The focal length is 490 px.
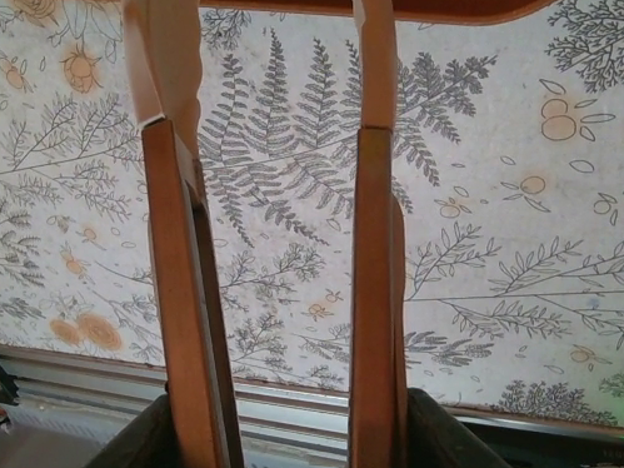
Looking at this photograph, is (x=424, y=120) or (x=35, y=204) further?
(x=35, y=204)

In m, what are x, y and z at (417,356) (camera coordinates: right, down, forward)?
(0.058, 0.067, 0.270)

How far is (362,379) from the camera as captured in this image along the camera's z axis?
0.08 meters

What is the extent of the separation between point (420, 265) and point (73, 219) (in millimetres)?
211

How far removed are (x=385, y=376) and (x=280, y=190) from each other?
0.16m

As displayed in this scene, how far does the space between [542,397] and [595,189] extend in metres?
0.12

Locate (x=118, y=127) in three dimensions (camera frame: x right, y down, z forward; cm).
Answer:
(-9.8, -5.4, 24.2)

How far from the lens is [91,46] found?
0.22 metres

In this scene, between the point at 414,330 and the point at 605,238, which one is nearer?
the point at 605,238

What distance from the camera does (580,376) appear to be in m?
0.24

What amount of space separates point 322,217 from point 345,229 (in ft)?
0.04

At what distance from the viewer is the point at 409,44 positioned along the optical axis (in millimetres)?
179

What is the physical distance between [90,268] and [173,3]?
256 millimetres

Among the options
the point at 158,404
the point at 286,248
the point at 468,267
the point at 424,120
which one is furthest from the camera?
the point at 286,248

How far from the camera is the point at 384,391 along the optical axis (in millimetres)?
79

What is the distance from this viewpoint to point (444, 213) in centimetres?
21.4

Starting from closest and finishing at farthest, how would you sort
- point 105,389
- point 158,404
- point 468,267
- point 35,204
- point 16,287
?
point 158,404 → point 468,267 → point 35,204 → point 16,287 → point 105,389

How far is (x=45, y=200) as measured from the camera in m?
0.29

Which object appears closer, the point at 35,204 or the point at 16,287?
the point at 35,204

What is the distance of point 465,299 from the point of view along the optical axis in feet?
0.78

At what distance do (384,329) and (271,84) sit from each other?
5.83 inches

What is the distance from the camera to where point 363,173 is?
0.09 m

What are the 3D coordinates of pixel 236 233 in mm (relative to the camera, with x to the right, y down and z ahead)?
(-40, 0, 259)
